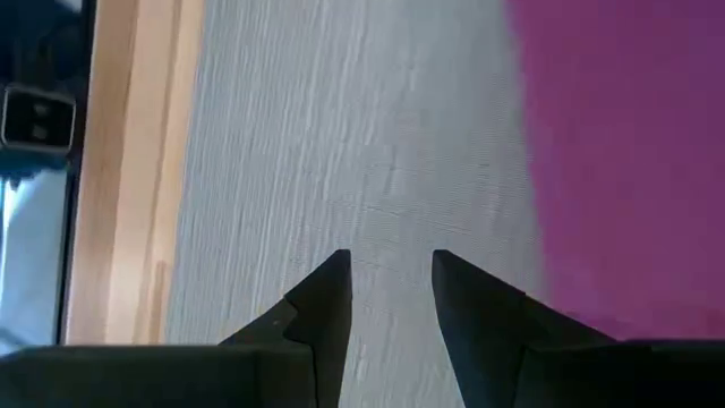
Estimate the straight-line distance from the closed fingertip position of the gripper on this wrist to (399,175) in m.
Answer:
0.096

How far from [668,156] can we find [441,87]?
0.338ft

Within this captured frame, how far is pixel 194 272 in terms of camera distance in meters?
0.258

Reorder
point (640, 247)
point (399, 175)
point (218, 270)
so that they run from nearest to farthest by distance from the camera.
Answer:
point (640, 247)
point (399, 175)
point (218, 270)

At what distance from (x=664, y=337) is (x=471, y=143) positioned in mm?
117

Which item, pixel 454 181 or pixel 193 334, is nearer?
pixel 454 181

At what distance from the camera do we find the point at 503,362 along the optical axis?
6.6 cm

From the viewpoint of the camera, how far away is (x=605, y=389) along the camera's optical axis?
0.043m

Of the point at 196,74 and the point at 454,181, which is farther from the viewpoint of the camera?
the point at 196,74

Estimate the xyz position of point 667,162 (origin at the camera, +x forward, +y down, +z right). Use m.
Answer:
(0.152, -0.018, 0.129)

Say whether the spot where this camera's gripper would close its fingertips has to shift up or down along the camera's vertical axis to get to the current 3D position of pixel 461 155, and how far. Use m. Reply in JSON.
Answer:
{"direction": "up", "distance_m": 0.043}

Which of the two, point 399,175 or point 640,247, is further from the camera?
point 399,175

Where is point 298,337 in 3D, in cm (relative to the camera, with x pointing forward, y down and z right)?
(5.9, 2.1, -1.0)

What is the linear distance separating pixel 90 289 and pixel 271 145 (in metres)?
0.214

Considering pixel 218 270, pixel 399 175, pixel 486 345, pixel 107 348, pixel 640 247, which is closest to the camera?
pixel 107 348

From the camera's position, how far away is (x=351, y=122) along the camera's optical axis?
209mm

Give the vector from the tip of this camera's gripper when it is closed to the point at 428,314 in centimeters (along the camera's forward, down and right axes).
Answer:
(8.4, 3.9, 2.6)

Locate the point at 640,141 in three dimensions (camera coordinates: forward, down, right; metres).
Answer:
(0.156, -0.028, 0.120)

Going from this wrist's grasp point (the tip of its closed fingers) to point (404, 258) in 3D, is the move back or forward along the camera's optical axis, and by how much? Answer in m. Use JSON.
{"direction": "forward", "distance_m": 0.089}

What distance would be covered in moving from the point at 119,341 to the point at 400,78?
29.3 centimetres

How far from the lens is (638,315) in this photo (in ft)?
0.515

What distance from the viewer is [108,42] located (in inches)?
11.36

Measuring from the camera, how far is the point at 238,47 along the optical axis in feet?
0.784

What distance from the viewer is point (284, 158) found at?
227 mm

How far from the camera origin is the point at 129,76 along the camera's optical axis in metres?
0.280

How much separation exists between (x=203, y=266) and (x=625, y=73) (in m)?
0.264

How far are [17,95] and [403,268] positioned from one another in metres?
0.301
